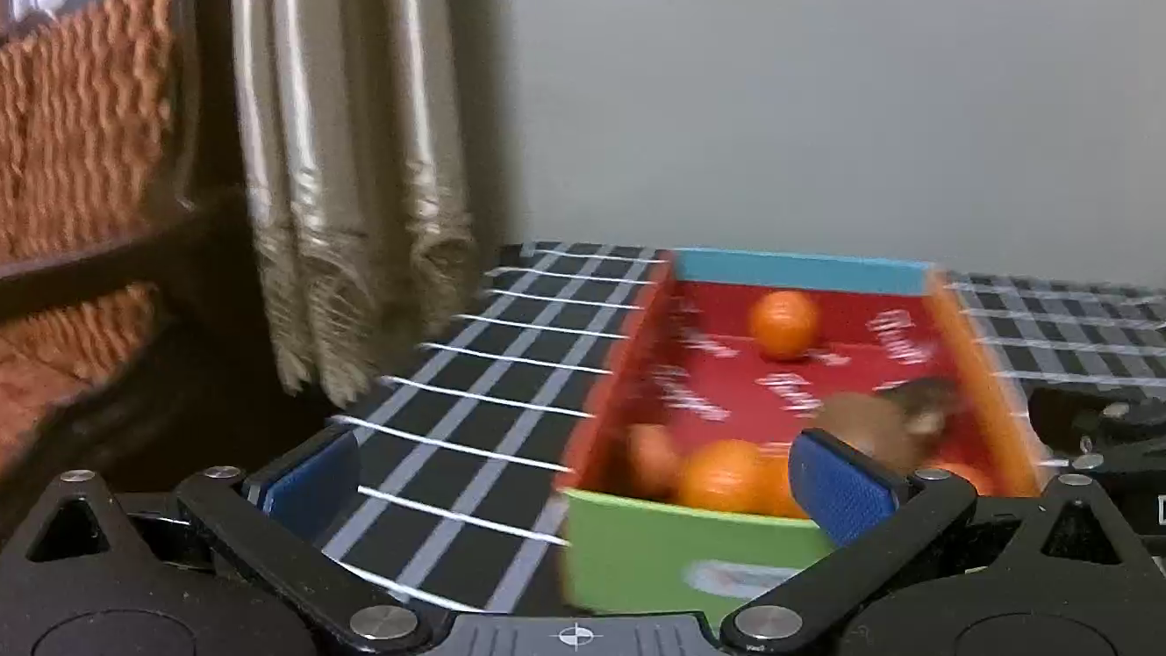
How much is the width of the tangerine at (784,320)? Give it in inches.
about 1.6 inches
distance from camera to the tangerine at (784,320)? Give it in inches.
about 14.3 inches
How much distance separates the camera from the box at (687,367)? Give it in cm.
about 37.7 centimeters
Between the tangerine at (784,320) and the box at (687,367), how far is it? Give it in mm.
about 63 millimeters
